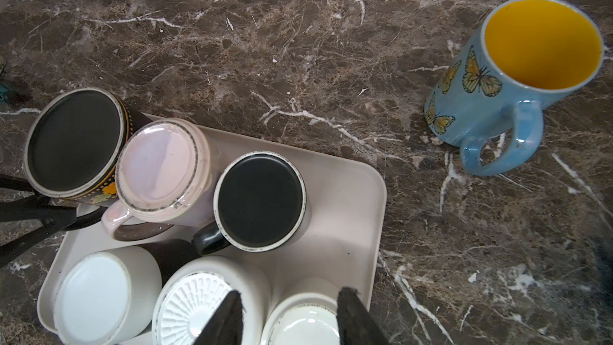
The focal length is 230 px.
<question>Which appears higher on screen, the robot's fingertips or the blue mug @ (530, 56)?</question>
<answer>The blue mug @ (530, 56) is higher in the frame.</answer>
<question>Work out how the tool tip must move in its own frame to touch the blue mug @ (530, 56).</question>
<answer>233 millimeters to the right, 79 millimeters up and 179 millimeters forward to get there.</answer>
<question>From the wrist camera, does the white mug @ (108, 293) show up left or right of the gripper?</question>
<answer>I'm going with left.</answer>
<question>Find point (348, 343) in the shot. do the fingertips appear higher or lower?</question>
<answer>In the shot, the fingertips appear higher than point (348, 343).</answer>
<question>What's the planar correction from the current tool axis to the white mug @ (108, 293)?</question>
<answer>The in-plane displacement from the gripper axis to the white mug @ (108, 293) amounts to 142 millimeters to the left and 76 millimeters down.</answer>
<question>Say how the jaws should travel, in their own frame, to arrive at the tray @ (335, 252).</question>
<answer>The hand-frame displacement from the fingertips to the tray @ (335, 252) is 54 millimeters to the right, 110 millimeters down and 133 millimeters forward.</answer>
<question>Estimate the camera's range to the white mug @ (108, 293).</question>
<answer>Approximately 182 millimeters.</answer>
